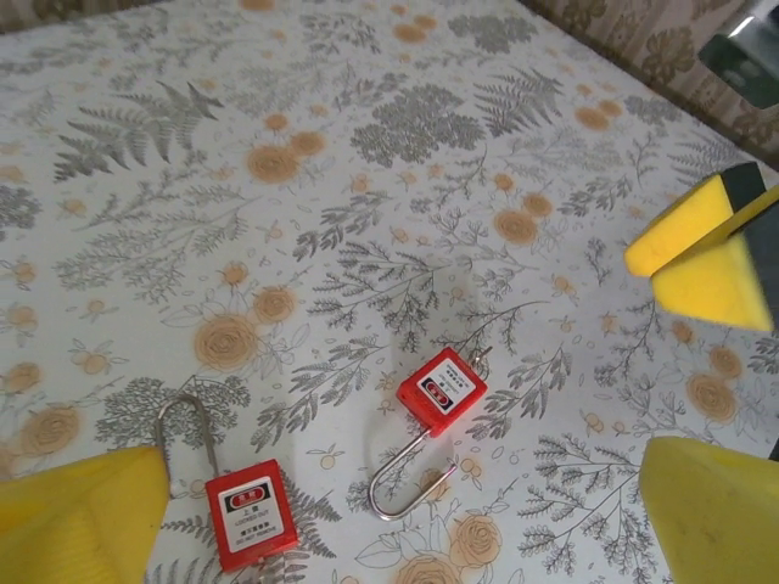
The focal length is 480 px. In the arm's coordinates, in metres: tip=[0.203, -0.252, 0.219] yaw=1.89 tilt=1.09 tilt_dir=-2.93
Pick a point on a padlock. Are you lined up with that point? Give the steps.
Padlock: at (256, 529)
Going straight down, the gripper lands at: (333, 573)
Gap right in the image ≈ -0.042 m
Gap up in the image ≈ 0.017 m
Image right, in the arm's axes = (cos(yaw), sin(yaw)) = (cos(1.89), sin(1.89)) = (-0.314, 0.949)
Image up, in the arm's axes = (-sin(yaw), cos(yaw)) = (-0.949, -0.314)
Move = gap right × image right + gap up × image up = -0.042 × (-0.314, 0.949) + 0.017 × (-0.949, -0.314) = (-0.003, -0.045) m
Goal = tip + move = (0.203, -0.252) + (-0.003, -0.045) = (0.200, -0.297) m
Length of the move = √((-0.003)² + (-0.045)²) = 0.045 m
Lined up (within 0.02 m)? 0.045 ≥ 0.02, so no
